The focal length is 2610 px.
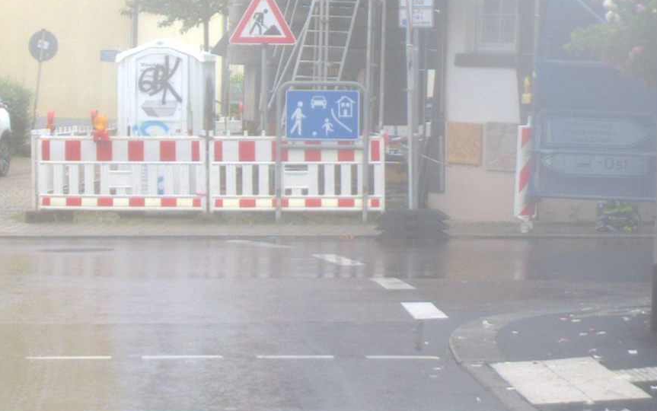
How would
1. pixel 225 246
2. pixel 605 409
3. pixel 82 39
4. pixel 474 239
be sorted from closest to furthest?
pixel 605 409, pixel 474 239, pixel 225 246, pixel 82 39

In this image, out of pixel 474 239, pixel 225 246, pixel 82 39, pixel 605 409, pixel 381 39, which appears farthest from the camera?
pixel 82 39

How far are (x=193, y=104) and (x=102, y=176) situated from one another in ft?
13.6

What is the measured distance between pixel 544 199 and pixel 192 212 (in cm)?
469

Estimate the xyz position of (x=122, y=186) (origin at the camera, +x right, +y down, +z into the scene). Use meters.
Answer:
(-2.53, -0.22, 31.96)

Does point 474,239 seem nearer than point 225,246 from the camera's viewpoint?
Yes

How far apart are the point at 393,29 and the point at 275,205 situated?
2583mm

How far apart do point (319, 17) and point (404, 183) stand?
9.06ft

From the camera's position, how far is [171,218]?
32621 millimetres

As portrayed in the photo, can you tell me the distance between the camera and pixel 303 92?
118ft

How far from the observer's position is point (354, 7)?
106 feet

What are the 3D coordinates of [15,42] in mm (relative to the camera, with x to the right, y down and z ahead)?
(-6950, -3602, 57799)

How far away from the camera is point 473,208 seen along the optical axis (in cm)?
3240

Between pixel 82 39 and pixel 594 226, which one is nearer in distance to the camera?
pixel 594 226

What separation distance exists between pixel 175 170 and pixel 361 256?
6365 millimetres

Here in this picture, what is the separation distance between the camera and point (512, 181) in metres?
31.7

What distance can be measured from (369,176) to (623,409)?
939 inches

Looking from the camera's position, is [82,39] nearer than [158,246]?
No

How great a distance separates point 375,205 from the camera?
31.6 meters

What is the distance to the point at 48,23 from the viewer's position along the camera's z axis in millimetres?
57640

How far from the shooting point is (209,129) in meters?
32.8

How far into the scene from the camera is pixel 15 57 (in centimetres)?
5785

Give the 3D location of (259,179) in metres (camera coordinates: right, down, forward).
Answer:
(-0.83, -0.31, 31.69)
